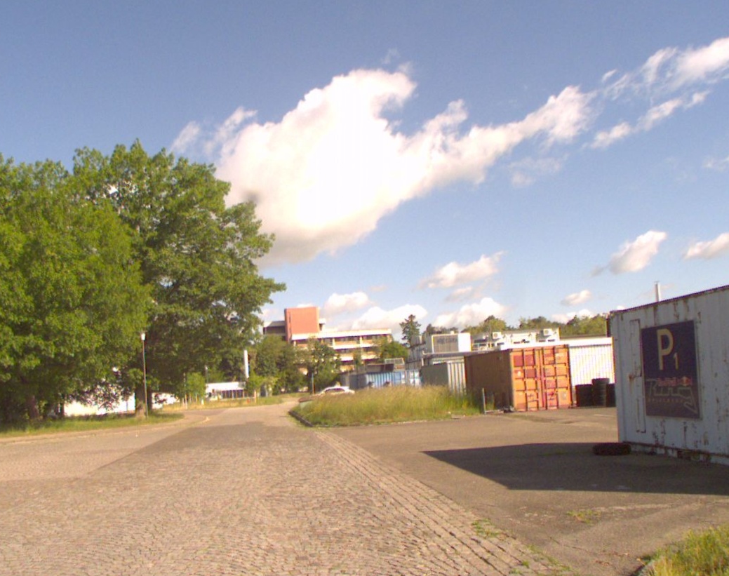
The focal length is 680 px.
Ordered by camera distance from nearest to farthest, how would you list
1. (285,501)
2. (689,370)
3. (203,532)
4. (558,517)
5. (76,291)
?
(203,532) < (558,517) < (285,501) < (689,370) < (76,291)

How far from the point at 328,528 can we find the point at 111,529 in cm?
249

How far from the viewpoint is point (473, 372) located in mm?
33740

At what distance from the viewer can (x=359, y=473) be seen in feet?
39.7

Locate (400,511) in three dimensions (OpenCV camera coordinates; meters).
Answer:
(0.40, 2.73, 8.37)

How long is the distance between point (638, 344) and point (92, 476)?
34.5ft

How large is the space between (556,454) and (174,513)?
774cm

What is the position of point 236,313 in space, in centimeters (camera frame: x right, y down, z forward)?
(-934, 173, 4792)

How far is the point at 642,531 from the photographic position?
6767mm

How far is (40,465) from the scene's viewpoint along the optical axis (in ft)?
51.1

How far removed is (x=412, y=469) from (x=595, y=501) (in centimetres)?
436

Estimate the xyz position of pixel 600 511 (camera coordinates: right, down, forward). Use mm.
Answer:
(2498, 2427, 7759)

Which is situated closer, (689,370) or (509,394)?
(689,370)

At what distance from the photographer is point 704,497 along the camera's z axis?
27.2 ft

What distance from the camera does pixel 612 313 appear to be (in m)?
13.9

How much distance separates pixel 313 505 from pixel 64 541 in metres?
3.34

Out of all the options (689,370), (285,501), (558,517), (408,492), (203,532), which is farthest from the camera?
(689,370)

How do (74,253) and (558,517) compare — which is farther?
(74,253)

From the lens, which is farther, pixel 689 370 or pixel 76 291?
pixel 76 291

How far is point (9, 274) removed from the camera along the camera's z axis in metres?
29.9

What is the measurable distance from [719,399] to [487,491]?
382 centimetres

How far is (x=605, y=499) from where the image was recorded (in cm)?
845

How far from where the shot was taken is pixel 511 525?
23.9 feet
